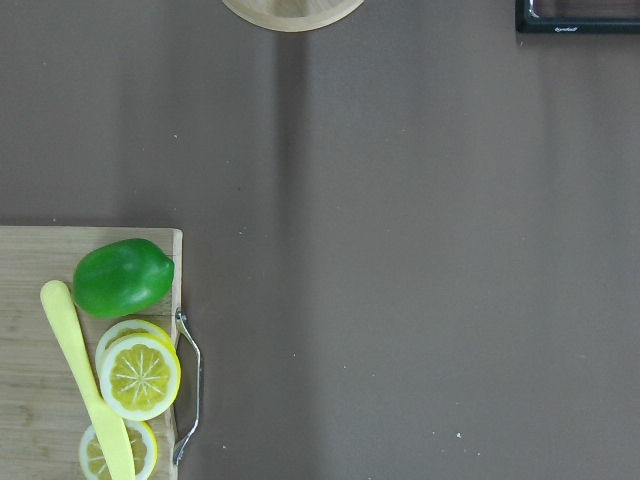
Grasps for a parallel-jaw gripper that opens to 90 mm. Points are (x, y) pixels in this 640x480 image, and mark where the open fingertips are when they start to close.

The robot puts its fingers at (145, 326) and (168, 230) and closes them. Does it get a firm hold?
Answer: Yes

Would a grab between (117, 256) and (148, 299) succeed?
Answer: No

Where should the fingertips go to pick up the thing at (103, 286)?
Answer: [[115, 231], [149, 324]]

